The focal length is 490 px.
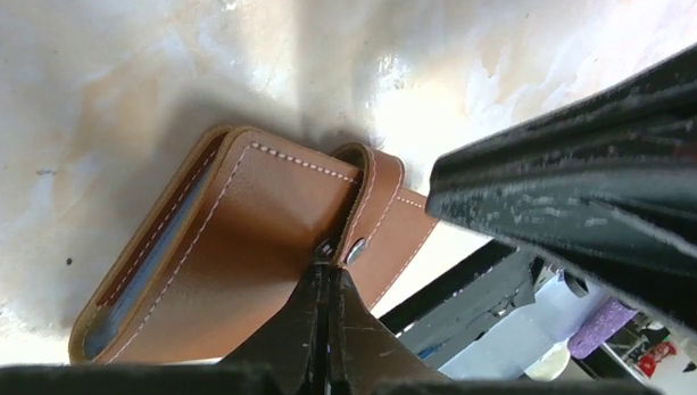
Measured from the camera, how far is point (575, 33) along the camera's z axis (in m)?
0.188

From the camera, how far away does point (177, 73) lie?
98 millimetres

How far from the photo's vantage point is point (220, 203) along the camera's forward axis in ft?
0.367

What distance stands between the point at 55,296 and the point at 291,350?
6.8 centimetres

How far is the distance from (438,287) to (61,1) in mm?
248

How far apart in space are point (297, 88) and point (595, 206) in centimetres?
7.1

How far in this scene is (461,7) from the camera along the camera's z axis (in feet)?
0.453

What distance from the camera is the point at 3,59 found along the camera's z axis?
0.077m

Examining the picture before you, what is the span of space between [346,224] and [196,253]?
0.044 m

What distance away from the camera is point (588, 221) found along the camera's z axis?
10.4cm

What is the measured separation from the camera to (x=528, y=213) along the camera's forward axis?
4.26 inches

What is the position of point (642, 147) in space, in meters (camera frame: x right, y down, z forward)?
(0.050, -0.009, 0.087)

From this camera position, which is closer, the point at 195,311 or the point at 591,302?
the point at 195,311

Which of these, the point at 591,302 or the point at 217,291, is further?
the point at 591,302

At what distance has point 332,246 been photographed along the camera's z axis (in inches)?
5.76

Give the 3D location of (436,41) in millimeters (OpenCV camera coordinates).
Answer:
(24, -44, 141)

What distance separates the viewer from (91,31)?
8.3 centimetres

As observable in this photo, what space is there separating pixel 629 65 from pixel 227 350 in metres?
0.222

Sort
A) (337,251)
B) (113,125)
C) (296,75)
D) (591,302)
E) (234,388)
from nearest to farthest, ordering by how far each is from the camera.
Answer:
(234,388) < (113,125) < (296,75) < (337,251) < (591,302)

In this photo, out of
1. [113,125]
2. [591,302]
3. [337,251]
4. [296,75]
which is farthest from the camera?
[591,302]

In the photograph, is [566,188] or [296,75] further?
[296,75]

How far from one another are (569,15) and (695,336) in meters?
0.116

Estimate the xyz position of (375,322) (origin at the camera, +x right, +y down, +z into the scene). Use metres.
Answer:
(0.005, 0.025, 0.098)
